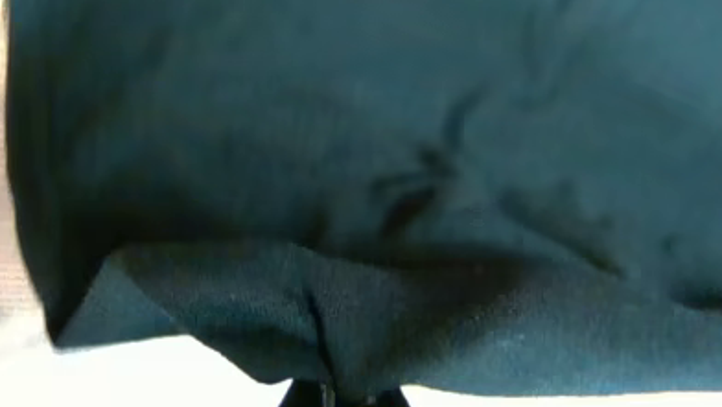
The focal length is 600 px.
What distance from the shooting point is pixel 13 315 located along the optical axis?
24.6cm

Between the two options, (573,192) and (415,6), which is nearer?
(415,6)

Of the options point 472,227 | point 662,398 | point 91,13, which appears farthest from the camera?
point 662,398

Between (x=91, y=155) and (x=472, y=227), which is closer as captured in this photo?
(x=91, y=155)

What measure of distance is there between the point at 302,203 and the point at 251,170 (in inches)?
0.99

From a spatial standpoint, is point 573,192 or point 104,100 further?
point 573,192

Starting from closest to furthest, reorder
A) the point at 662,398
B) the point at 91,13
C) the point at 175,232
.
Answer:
the point at 91,13, the point at 175,232, the point at 662,398

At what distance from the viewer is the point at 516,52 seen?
0.253 metres

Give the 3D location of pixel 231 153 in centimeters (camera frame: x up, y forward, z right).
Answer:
(2.0, 23.7, -5.2)

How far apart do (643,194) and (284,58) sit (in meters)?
0.178

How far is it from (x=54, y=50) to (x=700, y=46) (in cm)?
27.3

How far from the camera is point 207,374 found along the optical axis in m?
0.277

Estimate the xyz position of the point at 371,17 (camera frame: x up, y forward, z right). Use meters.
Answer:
(0.074, 0.237, 0.004)

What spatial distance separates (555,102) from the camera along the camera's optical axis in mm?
262

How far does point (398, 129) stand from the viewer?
0.250m

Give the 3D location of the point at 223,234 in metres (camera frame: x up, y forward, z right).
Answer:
(-0.013, 0.242, -0.056)

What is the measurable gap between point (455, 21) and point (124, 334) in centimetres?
19.2

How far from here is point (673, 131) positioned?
10.92 inches

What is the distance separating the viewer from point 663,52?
0.868 feet

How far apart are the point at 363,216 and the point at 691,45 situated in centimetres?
16.7

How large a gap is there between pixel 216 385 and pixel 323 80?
0.492 feet

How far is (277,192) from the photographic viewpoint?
0.801ft

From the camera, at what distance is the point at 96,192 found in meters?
0.231
